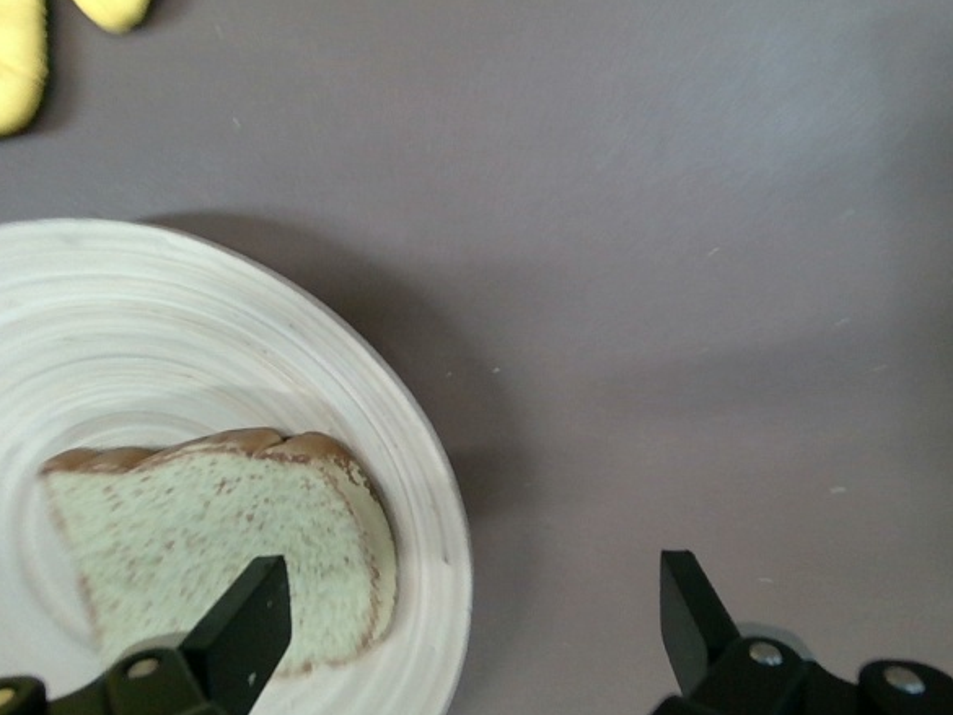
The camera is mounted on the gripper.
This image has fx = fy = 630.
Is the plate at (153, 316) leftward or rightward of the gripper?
left
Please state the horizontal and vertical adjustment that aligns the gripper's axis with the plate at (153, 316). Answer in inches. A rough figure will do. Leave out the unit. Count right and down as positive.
-5, -2
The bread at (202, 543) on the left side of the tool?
yes
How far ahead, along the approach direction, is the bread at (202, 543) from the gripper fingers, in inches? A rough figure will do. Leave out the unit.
4
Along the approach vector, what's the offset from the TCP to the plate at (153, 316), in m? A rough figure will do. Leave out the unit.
0.09
